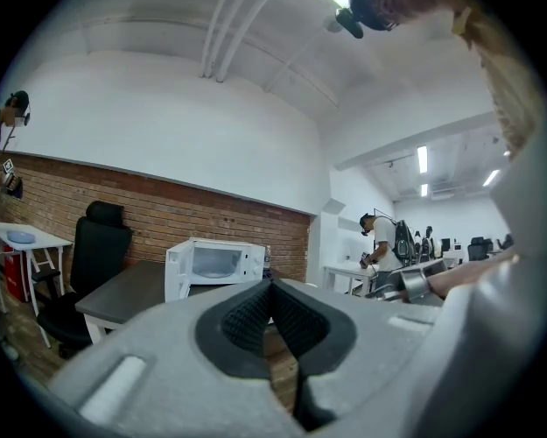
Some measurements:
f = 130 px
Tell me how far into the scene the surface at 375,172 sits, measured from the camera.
That's 309.9 cm.

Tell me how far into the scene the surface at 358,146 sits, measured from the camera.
That's 140.3 cm.

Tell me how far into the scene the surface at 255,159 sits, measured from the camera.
That's 130.1 cm.

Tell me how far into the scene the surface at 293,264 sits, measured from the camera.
That's 161.9 cm.

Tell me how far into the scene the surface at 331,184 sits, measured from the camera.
That's 162.2 cm.

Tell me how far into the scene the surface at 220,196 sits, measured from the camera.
That's 121.6 cm.

